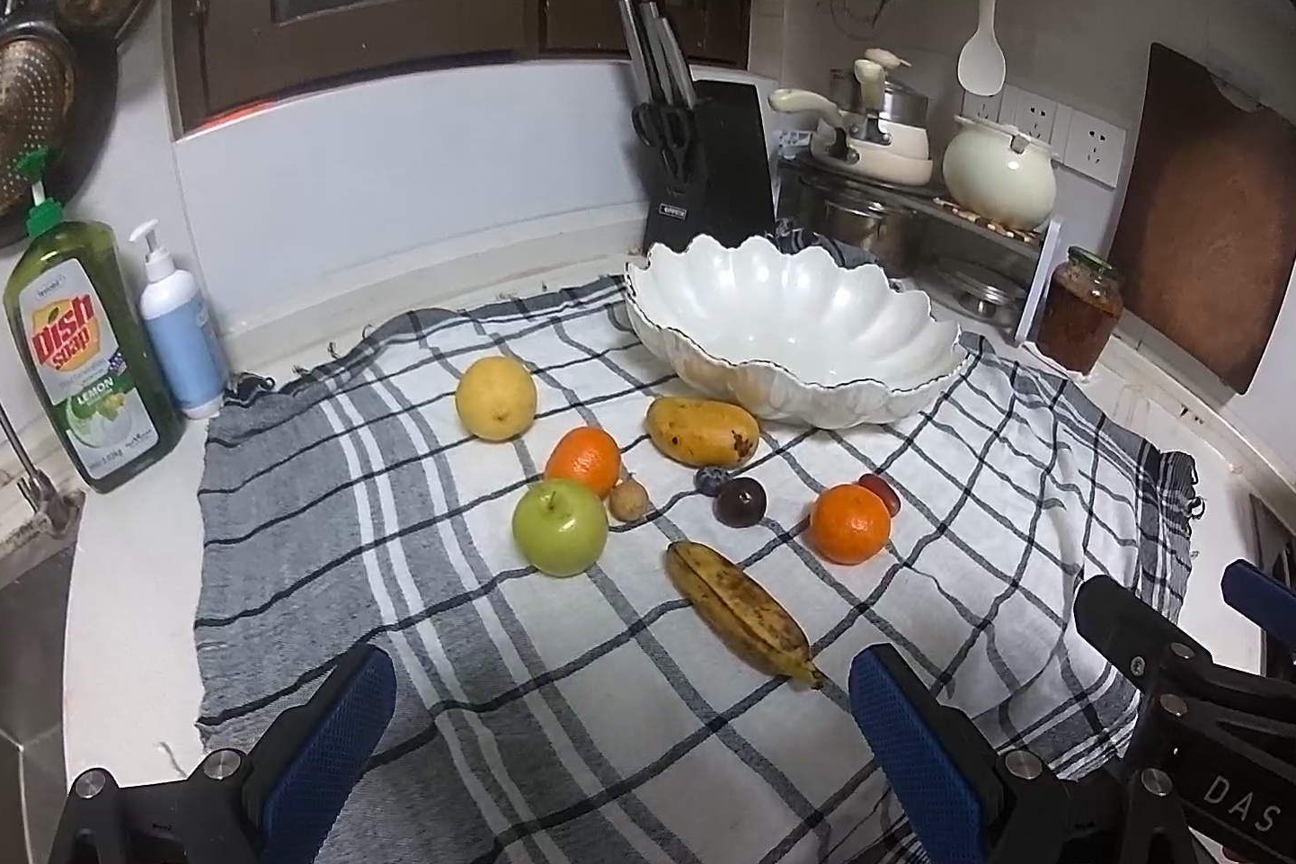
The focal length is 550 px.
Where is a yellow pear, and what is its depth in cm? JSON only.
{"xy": [496, 397], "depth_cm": 34.0}
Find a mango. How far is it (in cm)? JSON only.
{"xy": [703, 431], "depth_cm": 33.3}
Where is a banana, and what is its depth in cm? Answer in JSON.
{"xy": [741, 610], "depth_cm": 24.6}
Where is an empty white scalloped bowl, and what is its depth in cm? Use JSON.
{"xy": [791, 330], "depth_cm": 49.9}
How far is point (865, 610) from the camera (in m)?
0.271
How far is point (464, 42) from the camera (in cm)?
41.3
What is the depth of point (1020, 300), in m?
0.528
